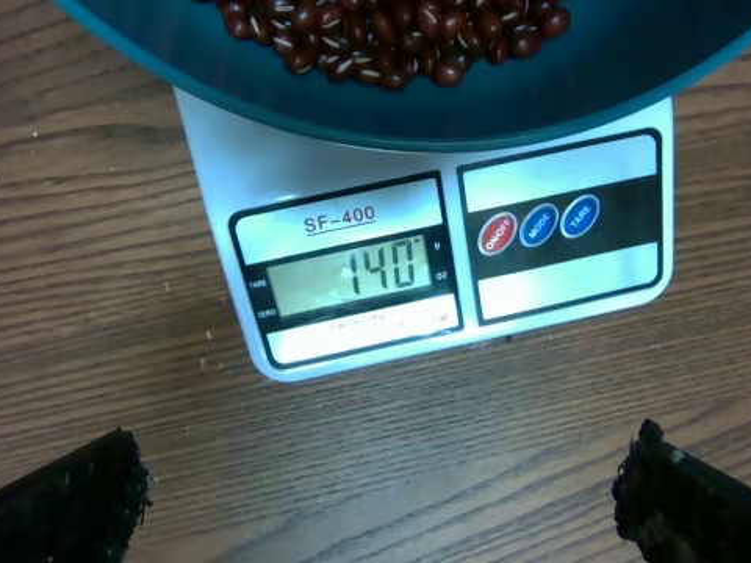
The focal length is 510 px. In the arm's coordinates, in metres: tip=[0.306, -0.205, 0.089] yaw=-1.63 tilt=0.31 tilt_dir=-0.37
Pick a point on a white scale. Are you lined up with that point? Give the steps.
White scale: pixel (402, 255)
Where the gripper would land: (368, 340)
Error right in the picture ~ 0.011 m
Error up in the picture ~ 0.030 m
Picture right, in the arm's axes = (cos(yaw), sin(yaw)) = (cos(-1.63), sin(-1.63)) = (-0.059, -0.998)
Picture up, in the arm's axes = (-sin(yaw), cos(yaw)) = (0.998, -0.059)
Move = error right * picture right + error up * picture up = 0.011 * (-0.059, -0.998) + 0.030 * (0.998, -0.059) = (0.029, -0.013) m
Goal = tip + move = (0.306, -0.205) + (0.029, -0.013) = (0.335, -0.218) m
Length of the move = sqrt(0.029**2 + (-0.013)**2) = 0.032 m
Lined up (within 0.02 m)? 0.032 >= 0.02, so no
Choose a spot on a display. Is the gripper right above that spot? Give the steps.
Display: pixel (376, 271)
Where the gripper would land: (368, 340)
Error right in the picture ~ 0.003 m
Error up in the picture ~ 0.024 m
Picture right, in the arm's axes = (cos(yaw), sin(yaw)) = (cos(-1.63), sin(-1.63)) = (-0.059, -0.998)
Picture up, in the arm's axes = (-sin(yaw), cos(yaw)) = (0.998, -0.059)
Move = error right * picture right + error up * picture up = 0.003 * (-0.059, -0.998) + 0.024 * (0.998, -0.059) = (0.024, -0.004) m
Goal = tip + move = (0.306, -0.205) + (0.024, -0.004) = (0.330, -0.209) m
Length of the move = sqrt(0.024**2 + (-0.004)**2) = 0.024 m
Lined up (within 0.02 m)? 0.024 >= 0.02, so no
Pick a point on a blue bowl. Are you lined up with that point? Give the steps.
Blue bowl: pixel (639, 47)
Where the gripper would land: (368, 340)
Error right in the picture ~ 0.053 m
Error up in the picture ~ 0.080 m
Picture right, in the arm's axes = (cos(yaw), sin(yaw)) = (cos(-1.63), sin(-1.63)) = (-0.059, -0.998)
Picture up, in the arm's axes = (-sin(yaw), cos(yaw)) = (0.998, -0.059)
Move = error right * picture right + error up * picture up = 0.053 * (-0.059, -0.998) + 0.080 * (0.998, -0.059) = (0.077, -0.058) m
Goal = tip + move = (0.306, -0.205) + (0.077, -0.058) = (0.383, -0.263) m
Length of the move = sqrt(0.077**2 + (-0.058)**2) = 0.096 m
Lined up (within 0.02 m)? 0.096 >= 0.02, so no
